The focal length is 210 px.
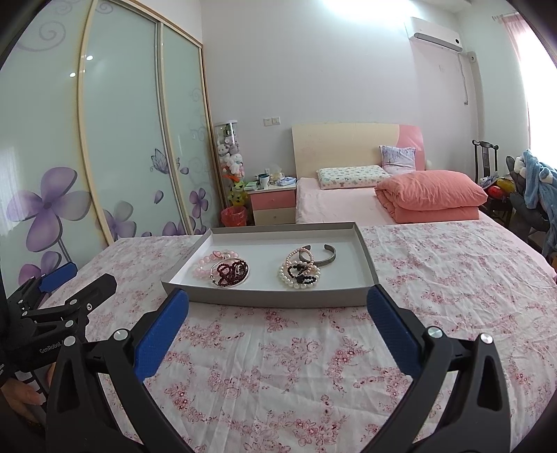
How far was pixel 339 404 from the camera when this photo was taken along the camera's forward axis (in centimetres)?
14.2

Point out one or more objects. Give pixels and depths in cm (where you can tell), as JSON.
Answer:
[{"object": "pink floral bedspread", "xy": [313, 348], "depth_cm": 21.1}, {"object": "grey metal cuff", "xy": [322, 255], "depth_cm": 38.4}, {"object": "pink bead bracelet", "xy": [203, 268]}, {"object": "shallow grey tray", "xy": [272, 300], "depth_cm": 27.1}]

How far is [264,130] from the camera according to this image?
2119 millimetres

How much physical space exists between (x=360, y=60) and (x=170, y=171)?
7.206 ft

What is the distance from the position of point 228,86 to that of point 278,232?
7.216 feet

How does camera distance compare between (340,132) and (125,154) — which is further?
(340,132)

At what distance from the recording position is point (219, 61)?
181.0 centimetres

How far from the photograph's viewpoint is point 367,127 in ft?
6.32

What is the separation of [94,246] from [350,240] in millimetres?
1074

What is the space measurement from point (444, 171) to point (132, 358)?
163.3 centimetres

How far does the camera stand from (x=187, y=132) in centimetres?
167.6

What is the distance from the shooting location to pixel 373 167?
192.7 cm

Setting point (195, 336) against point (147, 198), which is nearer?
point (195, 336)

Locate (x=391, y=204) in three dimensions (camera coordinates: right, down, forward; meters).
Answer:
(0.732, -0.143, 1.247)

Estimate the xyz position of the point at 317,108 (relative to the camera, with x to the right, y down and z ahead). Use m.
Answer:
(0.407, -1.221, 1.964)

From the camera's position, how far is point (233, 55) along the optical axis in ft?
5.83

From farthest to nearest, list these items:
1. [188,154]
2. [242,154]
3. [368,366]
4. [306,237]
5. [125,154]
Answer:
[242,154], [188,154], [125,154], [306,237], [368,366]

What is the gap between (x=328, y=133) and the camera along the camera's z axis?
200.4 cm
